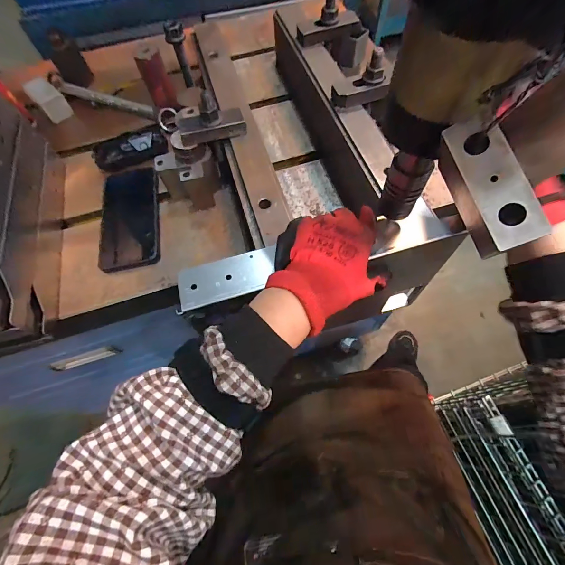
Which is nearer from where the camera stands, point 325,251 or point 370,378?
point 325,251

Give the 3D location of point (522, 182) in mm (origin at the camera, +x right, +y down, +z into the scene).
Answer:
(115, -48, 147)

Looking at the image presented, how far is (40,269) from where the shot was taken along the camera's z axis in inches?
14.83

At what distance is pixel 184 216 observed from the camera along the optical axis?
0.448m

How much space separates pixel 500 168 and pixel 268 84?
0.533m

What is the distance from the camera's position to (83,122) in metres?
0.581

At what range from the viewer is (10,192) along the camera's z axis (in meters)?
0.362

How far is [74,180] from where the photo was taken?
19.31 inches

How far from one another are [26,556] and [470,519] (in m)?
0.472

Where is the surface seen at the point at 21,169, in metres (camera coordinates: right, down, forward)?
(-0.334, -0.144, 0.391)

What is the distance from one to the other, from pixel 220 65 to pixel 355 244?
1.265 feet

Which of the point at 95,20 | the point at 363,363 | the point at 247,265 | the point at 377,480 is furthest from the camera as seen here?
the point at 363,363

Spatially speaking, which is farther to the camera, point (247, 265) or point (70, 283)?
point (70, 283)

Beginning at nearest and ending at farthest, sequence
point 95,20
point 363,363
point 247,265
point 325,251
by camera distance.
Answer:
point 325,251 < point 247,265 < point 95,20 < point 363,363

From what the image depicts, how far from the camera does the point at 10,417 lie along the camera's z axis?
118.3 cm

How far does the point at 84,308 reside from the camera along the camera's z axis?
39.4 cm

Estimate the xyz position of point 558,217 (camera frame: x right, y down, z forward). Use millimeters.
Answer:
(208, -49, 231)

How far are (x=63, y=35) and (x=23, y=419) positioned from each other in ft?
4.467

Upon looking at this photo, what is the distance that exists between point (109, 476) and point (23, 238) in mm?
314

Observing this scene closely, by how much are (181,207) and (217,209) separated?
57 mm

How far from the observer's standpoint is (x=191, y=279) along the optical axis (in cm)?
30.6

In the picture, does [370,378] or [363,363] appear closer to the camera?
[370,378]

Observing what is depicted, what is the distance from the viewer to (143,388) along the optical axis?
21.2 cm
